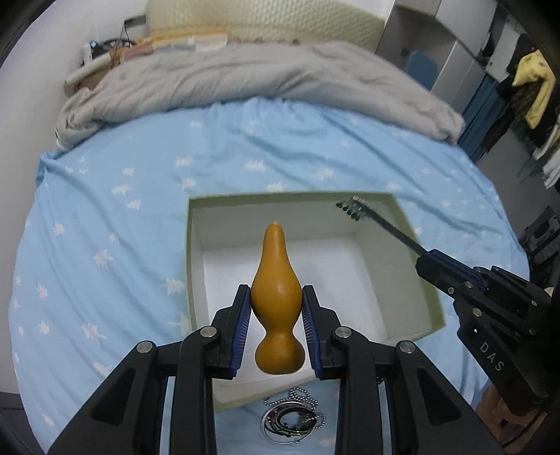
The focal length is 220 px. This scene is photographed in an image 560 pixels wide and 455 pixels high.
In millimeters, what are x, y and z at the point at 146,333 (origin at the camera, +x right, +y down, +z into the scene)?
(-157, 120, 211)

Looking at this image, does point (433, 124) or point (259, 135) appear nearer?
point (259, 135)

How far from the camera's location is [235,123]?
0.431 meters

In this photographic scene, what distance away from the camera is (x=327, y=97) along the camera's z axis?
20.60 inches

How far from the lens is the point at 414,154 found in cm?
53.4

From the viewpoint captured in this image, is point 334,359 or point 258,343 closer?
point 334,359

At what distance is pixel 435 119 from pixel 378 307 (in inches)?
34.83

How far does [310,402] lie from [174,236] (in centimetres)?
28.3

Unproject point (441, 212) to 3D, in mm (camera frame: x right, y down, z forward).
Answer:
(400, -53, 405)

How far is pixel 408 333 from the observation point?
22.1 centimetres

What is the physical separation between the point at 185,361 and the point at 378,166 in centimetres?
51.2

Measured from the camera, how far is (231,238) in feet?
0.860

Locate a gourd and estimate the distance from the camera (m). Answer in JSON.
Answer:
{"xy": [277, 301], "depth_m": 0.105}

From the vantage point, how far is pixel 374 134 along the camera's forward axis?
1.717 feet

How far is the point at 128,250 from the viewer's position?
0.842ft

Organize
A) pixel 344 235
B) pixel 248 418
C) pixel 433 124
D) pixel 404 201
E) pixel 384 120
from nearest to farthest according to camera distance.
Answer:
pixel 248 418 < pixel 344 235 < pixel 404 201 < pixel 384 120 < pixel 433 124

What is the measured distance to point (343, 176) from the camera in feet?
1.299

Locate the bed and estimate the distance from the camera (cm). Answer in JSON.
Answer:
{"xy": [105, 217], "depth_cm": 27.0}

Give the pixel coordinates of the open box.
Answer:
(196, 266)

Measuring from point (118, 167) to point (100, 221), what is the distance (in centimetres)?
13.2
